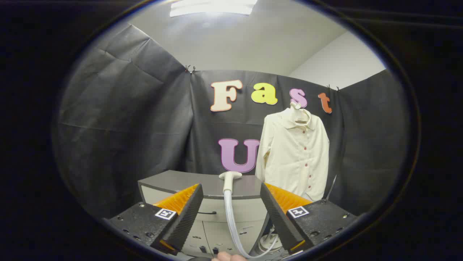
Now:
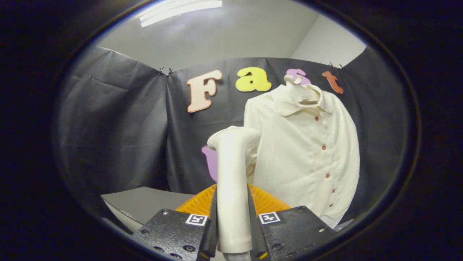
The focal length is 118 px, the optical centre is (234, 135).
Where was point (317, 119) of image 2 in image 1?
[303, 132]
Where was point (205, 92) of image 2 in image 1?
[227, 97]
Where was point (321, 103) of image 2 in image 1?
[308, 123]
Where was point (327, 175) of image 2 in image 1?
[305, 165]
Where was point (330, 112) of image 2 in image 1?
[313, 129]
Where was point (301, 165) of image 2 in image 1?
[291, 156]
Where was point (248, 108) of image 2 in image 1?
[267, 121]
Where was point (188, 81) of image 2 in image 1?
[212, 84]
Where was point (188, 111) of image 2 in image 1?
[211, 109]
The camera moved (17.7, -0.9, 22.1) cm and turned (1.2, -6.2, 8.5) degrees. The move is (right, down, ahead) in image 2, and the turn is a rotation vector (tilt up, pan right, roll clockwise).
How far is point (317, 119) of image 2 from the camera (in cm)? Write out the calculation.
Same point in image 1: (303, 132)
Lens distortion: too large to triangulate
Depth by eye ~ 29.9 cm
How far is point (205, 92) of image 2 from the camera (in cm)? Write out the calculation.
Same point in image 1: (227, 97)
Lens distortion: too large to triangulate
Depth by eye ~ 71.4 cm
